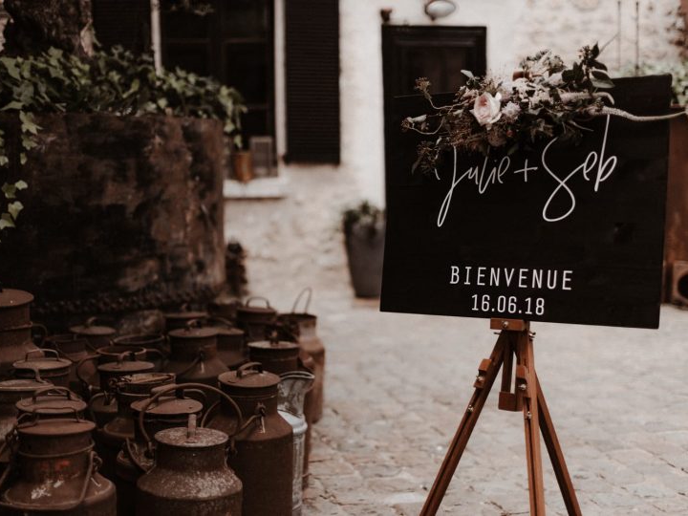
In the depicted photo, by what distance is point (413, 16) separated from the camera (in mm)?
9391

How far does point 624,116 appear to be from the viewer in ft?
8.91

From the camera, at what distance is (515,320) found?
115 inches

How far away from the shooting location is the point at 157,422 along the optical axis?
114 inches

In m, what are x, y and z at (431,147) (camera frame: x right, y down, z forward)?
(0.31, -0.39, 3.09)

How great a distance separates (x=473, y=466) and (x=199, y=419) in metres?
1.61

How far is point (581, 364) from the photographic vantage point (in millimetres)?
6217

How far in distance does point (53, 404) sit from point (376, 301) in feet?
21.1

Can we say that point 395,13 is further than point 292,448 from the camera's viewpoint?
Yes

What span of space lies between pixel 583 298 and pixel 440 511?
1.27 metres

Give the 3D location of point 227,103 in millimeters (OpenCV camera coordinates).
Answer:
(-727, -966, 5456)

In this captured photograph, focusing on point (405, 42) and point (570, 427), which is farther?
point (405, 42)

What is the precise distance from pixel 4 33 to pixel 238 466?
10.5ft

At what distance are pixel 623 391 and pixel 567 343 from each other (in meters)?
1.54

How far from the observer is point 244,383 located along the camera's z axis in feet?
10.0

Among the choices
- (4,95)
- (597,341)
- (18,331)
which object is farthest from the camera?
(597,341)

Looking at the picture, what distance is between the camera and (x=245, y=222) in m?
9.16

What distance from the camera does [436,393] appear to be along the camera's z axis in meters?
5.54

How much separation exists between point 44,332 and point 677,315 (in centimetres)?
570

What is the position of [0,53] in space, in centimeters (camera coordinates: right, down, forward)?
(-189, -112, 479)

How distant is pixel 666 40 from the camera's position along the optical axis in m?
9.58

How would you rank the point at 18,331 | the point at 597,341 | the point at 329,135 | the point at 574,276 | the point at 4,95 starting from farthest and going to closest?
the point at 329,135, the point at 597,341, the point at 4,95, the point at 18,331, the point at 574,276

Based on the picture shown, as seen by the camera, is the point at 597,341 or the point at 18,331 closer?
the point at 18,331
